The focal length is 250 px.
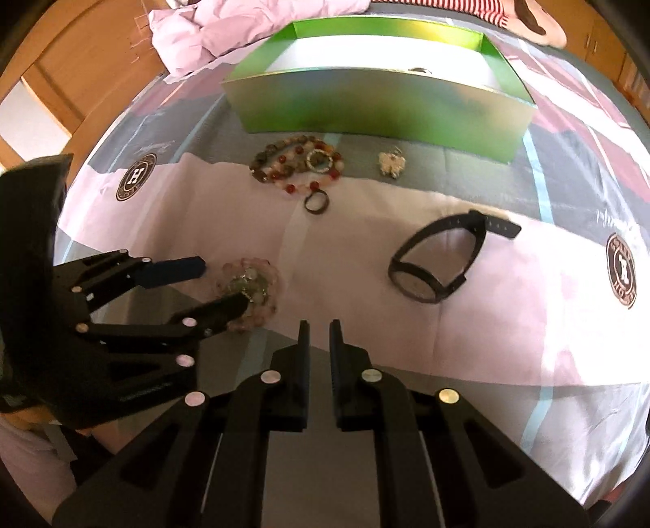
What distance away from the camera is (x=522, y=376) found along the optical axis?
0.373 feet

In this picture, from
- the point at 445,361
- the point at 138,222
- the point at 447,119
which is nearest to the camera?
the point at 445,361

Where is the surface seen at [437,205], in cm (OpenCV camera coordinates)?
(8.8, -4.4, 16.9)

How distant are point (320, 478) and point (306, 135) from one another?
0.282 meters

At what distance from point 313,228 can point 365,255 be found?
0.044 meters

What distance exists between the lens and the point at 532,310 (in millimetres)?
128

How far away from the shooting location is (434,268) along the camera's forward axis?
15.4cm

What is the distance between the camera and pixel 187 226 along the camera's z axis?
20.5 cm

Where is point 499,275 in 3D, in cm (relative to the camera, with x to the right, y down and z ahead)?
(12.4, 0.8, 14.2)

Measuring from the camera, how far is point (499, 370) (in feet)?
0.394

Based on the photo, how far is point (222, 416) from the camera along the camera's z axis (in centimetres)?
6.3

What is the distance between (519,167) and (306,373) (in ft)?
0.812

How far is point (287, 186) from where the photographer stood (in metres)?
0.194

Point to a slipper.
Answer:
(532, 20)

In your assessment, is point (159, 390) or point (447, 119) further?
point (447, 119)

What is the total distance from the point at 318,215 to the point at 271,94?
0.399 ft

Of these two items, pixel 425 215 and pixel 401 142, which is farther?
pixel 401 142

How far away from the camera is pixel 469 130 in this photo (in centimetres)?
15.9
